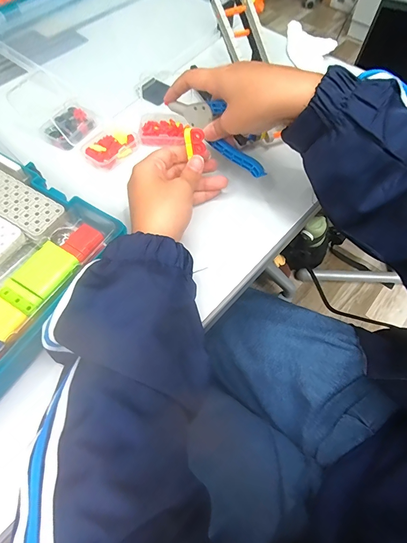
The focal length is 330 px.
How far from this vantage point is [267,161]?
1.291 feet

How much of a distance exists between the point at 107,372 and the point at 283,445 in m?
0.287

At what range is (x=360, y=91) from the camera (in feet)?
0.826

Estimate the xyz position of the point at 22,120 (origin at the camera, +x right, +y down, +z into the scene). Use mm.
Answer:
(-227, -190, 411)

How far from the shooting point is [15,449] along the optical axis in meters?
0.291

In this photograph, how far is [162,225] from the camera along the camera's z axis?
0.908ft

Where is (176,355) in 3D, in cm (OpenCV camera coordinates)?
(-2.0, 6.4, 25.0)

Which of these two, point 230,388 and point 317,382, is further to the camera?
point 230,388

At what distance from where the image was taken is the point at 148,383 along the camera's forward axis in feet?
0.716

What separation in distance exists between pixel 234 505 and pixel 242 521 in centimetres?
1.6

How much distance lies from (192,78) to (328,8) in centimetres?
199.1

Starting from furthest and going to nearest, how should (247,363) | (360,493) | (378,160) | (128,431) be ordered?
(247,363) > (360,493) > (378,160) > (128,431)

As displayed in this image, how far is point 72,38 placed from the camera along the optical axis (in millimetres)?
519

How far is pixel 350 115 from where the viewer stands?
9.78 inches

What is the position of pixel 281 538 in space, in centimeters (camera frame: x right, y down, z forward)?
(7.3, 24.9, 30.5)

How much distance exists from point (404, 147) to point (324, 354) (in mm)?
250

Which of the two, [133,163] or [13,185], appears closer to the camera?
[13,185]

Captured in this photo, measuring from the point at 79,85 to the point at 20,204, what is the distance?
0.241 m

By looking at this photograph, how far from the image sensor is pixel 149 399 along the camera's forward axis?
0.215 metres

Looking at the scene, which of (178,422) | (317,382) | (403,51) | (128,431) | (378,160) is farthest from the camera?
(403,51)

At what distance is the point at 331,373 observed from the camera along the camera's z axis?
38.9cm

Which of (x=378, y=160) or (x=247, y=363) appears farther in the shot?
(x=247, y=363)

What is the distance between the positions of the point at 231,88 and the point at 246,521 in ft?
1.397
